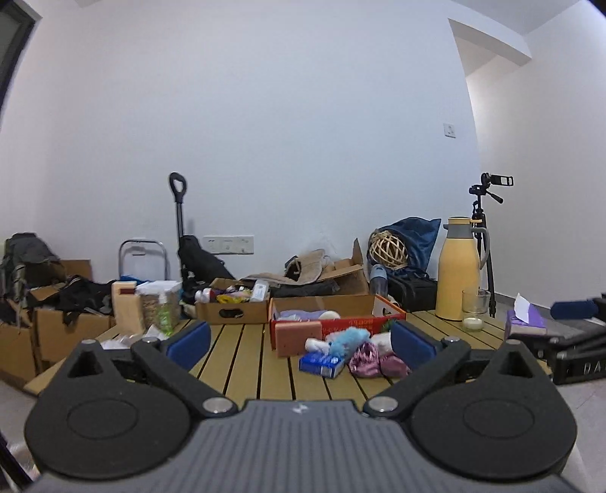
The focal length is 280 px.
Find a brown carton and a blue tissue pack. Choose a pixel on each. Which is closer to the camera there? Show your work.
Brown carton: at (235, 309), depth ≈ 78.0 cm
Blue tissue pack: at (320, 364), depth ≈ 48.5 cm
Comparison: 48.5 < 78.0
Answer: blue tissue pack
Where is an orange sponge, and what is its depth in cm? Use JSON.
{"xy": [297, 337], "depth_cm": 57.4}
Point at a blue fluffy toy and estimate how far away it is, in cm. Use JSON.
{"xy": [350, 339], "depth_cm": 50.9}
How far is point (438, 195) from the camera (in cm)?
144.0
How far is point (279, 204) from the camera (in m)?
1.36
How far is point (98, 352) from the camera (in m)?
0.07
